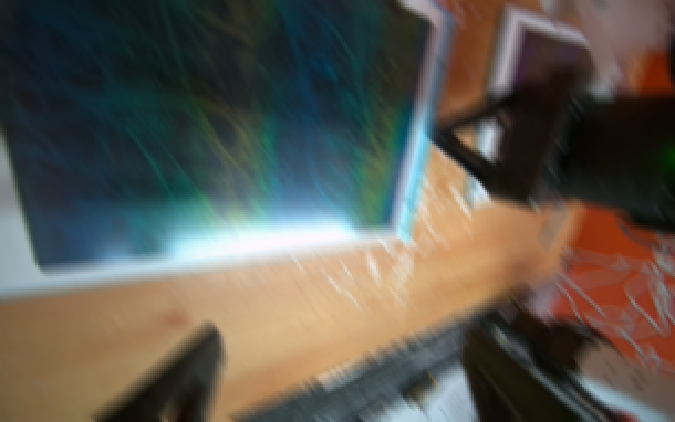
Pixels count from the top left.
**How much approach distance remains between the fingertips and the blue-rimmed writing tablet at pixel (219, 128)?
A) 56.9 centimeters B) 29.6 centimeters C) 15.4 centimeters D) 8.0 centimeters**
D) 8.0 centimeters

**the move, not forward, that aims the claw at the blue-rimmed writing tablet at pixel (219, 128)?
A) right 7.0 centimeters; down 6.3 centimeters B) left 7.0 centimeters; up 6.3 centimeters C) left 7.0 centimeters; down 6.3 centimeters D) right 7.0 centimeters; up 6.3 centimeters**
B) left 7.0 centimeters; up 6.3 centimeters

